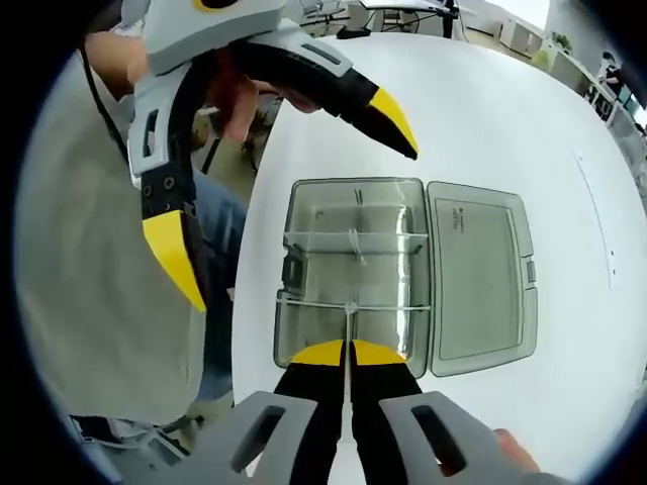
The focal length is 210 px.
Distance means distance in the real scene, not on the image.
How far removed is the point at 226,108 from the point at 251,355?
0.225m

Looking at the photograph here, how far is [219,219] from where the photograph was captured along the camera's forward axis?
0.896ft

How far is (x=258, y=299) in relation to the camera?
21.0 centimetres

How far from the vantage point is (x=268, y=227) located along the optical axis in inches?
9.17

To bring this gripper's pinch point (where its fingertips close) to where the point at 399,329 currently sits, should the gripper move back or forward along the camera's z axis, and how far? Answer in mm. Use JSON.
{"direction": "forward", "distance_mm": 52}

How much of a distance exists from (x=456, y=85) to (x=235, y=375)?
0.563 meters

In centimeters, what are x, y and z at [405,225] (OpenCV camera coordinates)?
(6.6, -2.0, 20.8)

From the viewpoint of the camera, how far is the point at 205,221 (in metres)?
0.242

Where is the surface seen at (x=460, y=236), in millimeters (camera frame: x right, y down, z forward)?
(110, -8, 174)

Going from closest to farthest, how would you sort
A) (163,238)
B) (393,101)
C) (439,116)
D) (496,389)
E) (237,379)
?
1. (163,238)
2. (393,101)
3. (496,389)
4. (237,379)
5. (439,116)

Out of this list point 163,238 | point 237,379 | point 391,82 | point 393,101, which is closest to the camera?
point 163,238

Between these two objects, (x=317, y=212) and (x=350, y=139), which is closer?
(x=317, y=212)

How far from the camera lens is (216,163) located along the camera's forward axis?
50.06 inches

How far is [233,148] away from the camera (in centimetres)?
128.5

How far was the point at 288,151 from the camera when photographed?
0.264 m

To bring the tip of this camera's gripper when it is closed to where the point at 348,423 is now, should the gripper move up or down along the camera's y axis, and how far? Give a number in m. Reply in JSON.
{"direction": "down", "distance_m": 0.121}

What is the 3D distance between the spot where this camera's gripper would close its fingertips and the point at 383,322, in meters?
0.065

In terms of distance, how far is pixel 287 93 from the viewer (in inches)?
4.66

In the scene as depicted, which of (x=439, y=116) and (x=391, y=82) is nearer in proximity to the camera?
(x=439, y=116)

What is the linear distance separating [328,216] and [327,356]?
157 mm

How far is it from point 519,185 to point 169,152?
339 mm

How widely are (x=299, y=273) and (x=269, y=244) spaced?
5.9cm

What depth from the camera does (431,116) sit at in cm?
24.8

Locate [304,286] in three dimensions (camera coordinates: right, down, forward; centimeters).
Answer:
(-3.5, 3.9, 20.4)

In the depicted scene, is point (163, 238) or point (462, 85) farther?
point (462, 85)

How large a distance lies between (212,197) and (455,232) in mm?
313

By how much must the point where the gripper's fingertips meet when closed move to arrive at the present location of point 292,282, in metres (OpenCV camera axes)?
(-0.052, -0.025, 0.048)
